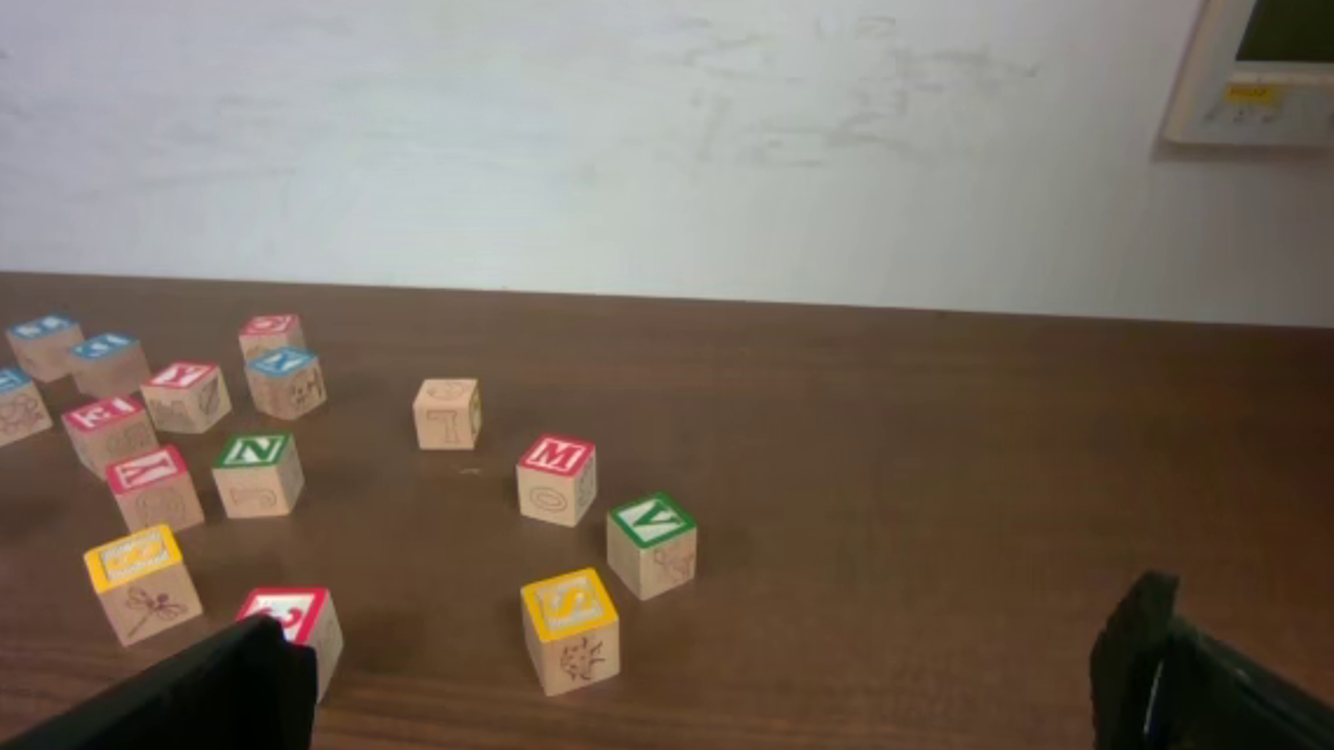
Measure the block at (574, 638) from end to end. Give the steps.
True size ≈ 4.1 cm
Endpoints: (556, 577), (587, 682)
Size in pixels = √((587 - 556)² + (682 - 577)²) = 109 px
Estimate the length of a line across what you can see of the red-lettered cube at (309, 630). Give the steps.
True size ≈ 3.9 cm
Endpoints: (268, 589), (339, 660)
Size in pixels = √((339 - 268)² + (660 - 589)²) = 100 px
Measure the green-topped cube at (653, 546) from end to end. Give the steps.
True size ≈ 4.0 cm
Endpoints: (638, 502), (669, 588)
Size in pixels = √((669 - 638)² + (588 - 502)²) = 91 px
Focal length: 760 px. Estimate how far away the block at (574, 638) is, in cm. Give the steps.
Depth = focal length × true size / size in pixels = 760 × 4.1 / 109 = 28.6 cm
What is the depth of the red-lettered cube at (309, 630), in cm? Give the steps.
Depth = focal length × true size / size in pixels = 760 × 3.9 / 100 = 29.6 cm
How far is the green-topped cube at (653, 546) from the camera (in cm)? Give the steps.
Depth = focal length × true size / size in pixels = 760 × 4.0 / 91 = 33.4 cm
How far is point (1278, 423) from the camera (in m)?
0.48
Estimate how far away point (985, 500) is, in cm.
40.4
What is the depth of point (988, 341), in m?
0.57
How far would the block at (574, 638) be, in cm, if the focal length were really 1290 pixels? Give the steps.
Depth = focal length × true size / size in pixels = 1290 × 4.1 / 109 = 48.5 cm
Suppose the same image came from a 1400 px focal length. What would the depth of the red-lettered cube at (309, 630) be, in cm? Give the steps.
Depth = focal length × true size / size in pixels = 1400 × 3.9 / 100 = 54.6 cm
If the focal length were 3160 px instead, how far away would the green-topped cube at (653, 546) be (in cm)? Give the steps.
Depth = focal length × true size / size in pixels = 3160 × 4.0 / 91 = 138.9 cm
